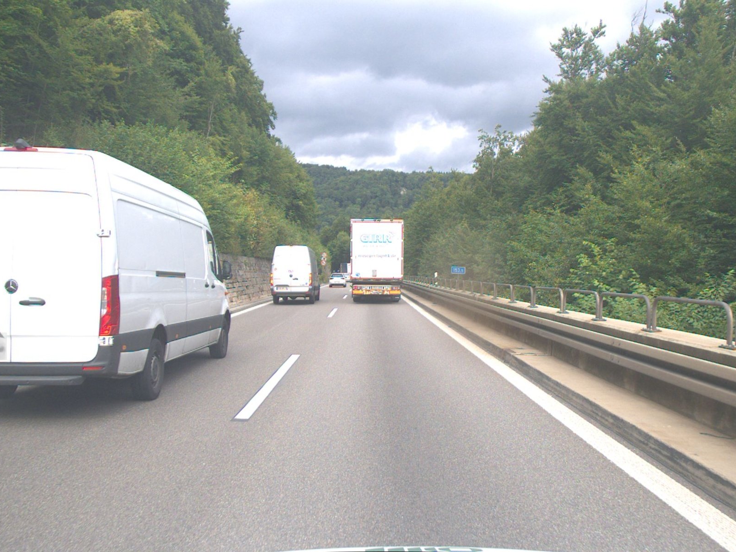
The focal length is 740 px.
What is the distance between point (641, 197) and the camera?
1030 inches

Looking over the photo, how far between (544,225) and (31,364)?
35.0 metres

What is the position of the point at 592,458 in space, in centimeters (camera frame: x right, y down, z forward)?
(190, 148, 626)

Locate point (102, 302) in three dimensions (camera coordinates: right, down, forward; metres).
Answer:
(-2.45, 0.23, 6.93)

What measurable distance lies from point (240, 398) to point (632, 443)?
448 cm

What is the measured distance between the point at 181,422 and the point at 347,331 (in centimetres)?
1155

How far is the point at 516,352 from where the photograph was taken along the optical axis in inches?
505

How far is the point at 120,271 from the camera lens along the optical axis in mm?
7455

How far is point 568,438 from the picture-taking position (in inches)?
273

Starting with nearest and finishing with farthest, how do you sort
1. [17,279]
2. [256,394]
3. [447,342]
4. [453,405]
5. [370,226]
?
[17,279], [453,405], [256,394], [447,342], [370,226]

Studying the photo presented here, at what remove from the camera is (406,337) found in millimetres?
17454

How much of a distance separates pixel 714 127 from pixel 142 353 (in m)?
22.5

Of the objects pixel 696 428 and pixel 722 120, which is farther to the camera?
pixel 722 120

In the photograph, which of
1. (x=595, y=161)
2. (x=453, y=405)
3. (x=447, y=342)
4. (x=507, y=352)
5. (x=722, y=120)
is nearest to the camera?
(x=453, y=405)

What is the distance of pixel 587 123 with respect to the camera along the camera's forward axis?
45.4 meters

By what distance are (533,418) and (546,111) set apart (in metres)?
42.7

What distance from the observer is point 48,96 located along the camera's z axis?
36.8 meters

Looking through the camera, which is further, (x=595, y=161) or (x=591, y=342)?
(x=595, y=161)

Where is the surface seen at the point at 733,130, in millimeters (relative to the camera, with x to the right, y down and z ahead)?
(11805, -4472, 23699)

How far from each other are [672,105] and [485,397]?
27.6 m

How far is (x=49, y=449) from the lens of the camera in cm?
611

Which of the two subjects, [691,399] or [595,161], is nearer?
[691,399]

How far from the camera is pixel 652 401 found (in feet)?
26.5
